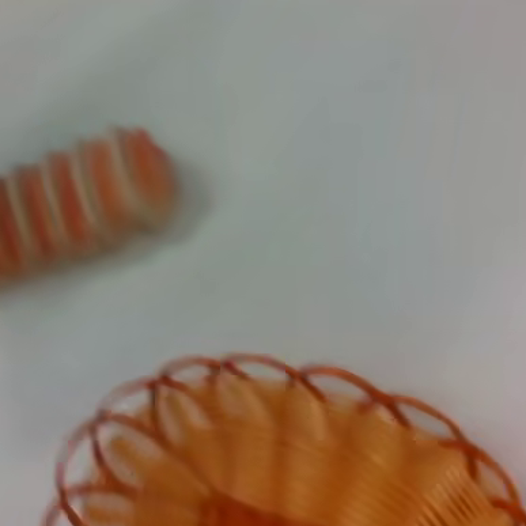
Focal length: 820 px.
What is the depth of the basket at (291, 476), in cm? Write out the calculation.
Physical size ≈ 18.6 cm
Edges: (61, 462), (496, 462)
Size in pixels = 496 − 61 = 435 px
Distance from the camera = focal length × physical size ÷ size in pixels = 820 × 18.6 ÷ 435 = 35.1 cm
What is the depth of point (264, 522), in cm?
32.4
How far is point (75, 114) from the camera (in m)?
0.489
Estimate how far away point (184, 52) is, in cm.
48.0
